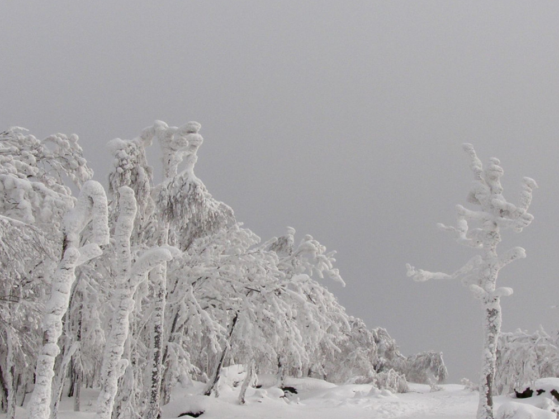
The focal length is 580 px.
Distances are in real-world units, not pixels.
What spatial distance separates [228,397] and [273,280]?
27.6ft

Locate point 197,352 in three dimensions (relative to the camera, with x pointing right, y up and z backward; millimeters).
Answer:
(-3350, -5915, -23583)

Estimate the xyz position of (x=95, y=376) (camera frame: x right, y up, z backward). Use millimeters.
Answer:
(-7576, -6930, -23878)

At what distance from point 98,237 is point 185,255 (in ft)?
29.0

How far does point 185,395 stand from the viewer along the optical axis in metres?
22.1

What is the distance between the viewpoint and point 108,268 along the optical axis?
60.9ft

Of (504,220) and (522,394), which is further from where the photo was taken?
(522,394)

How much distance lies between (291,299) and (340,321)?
6281mm

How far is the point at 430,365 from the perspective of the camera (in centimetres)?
5675

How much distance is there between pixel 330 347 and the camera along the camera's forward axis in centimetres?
2510

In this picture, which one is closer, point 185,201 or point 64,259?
point 64,259

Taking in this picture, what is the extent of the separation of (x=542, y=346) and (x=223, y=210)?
16639 mm

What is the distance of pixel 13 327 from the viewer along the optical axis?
14.8 m

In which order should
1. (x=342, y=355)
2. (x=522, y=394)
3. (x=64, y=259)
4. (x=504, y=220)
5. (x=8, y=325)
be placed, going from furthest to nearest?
(x=342, y=355) → (x=522, y=394) → (x=504, y=220) → (x=8, y=325) → (x=64, y=259)

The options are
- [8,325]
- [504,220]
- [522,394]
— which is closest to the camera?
[8,325]

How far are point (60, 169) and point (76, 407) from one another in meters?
9.72

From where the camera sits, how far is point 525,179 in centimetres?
2074

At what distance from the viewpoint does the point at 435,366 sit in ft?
185

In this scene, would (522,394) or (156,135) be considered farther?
(522,394)

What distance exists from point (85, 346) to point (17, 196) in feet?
18.8

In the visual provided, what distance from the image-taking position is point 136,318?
18.3 meters

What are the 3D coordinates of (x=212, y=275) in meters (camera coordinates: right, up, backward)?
(-2.36, -2.34, -20.40)

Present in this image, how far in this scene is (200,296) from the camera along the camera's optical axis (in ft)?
68.1
